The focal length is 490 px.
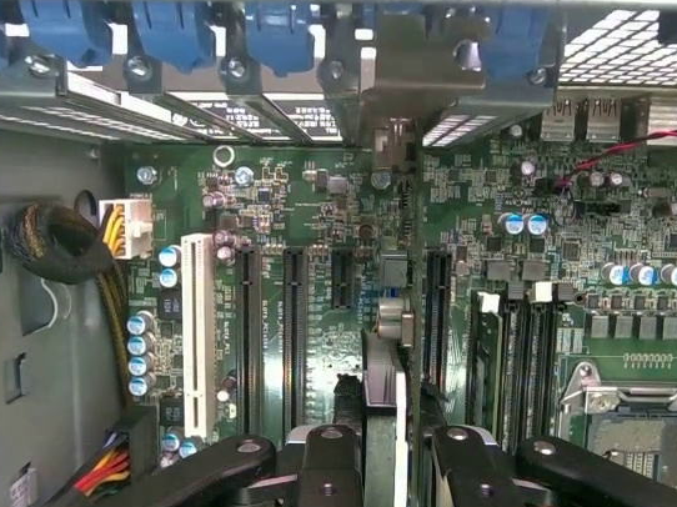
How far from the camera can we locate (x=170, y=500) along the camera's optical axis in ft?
0.27

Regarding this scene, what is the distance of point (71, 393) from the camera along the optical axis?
195 millimetres

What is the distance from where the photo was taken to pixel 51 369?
0.18m

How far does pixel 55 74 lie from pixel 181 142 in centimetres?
10.8

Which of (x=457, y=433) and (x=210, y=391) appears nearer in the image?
(x=457, y=433)

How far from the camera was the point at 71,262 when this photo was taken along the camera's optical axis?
163 mm

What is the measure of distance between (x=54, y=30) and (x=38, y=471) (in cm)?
15.5

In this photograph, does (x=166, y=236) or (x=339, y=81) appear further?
(x=166, y=236)

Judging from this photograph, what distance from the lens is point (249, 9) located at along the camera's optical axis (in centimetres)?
8.5

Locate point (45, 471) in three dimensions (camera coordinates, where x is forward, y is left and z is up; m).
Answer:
(0.182, 0.105, -0.078)

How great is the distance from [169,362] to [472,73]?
0.606ft

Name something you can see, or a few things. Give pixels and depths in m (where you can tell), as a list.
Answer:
- gpu (386, 367)
- CPU socket (645, 417): 0.213 m

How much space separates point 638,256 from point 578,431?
8.2 centimetres

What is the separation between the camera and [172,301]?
215 mm

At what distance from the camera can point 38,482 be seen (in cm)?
17.7

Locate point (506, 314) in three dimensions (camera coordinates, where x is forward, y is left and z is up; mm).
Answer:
(208, -72, -26)

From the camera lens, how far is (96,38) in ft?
0.30

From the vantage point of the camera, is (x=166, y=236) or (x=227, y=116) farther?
(x=166, y=236)
